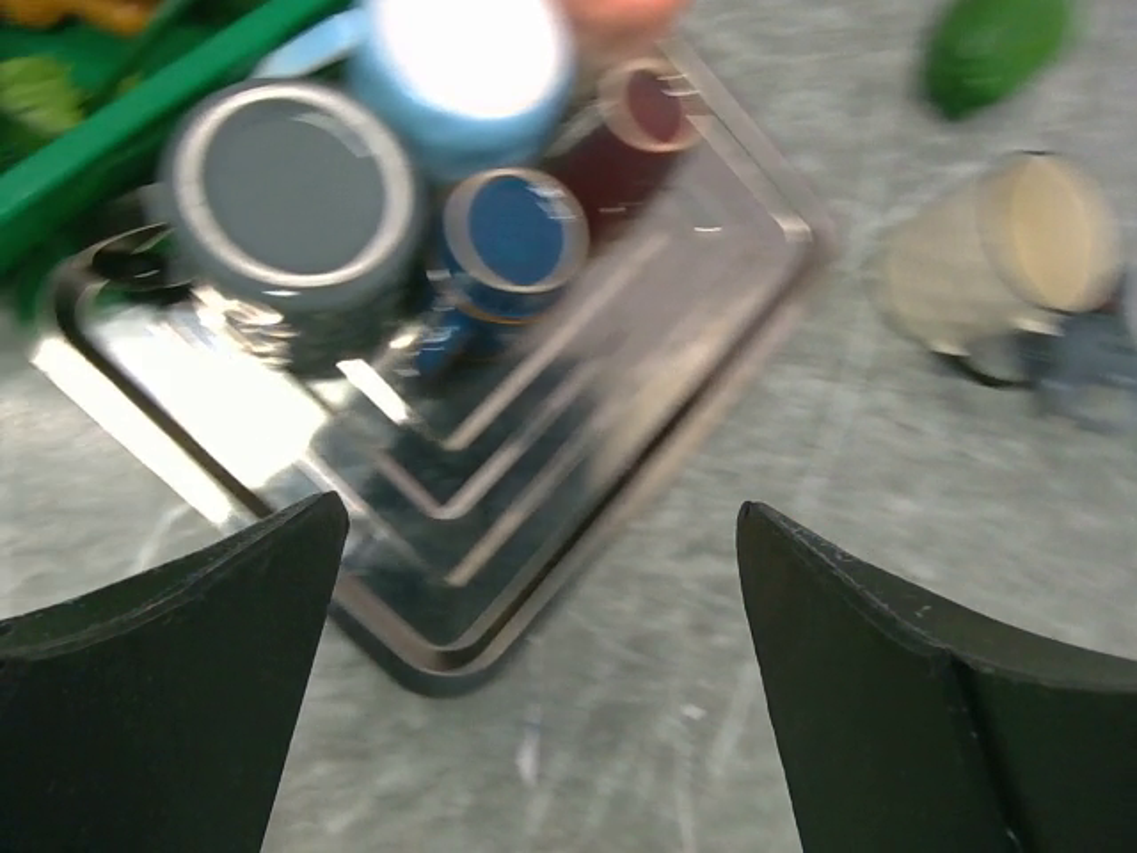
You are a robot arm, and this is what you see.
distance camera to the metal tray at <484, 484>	33 cm.
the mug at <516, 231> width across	5 cm.
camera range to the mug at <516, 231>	26 cm.
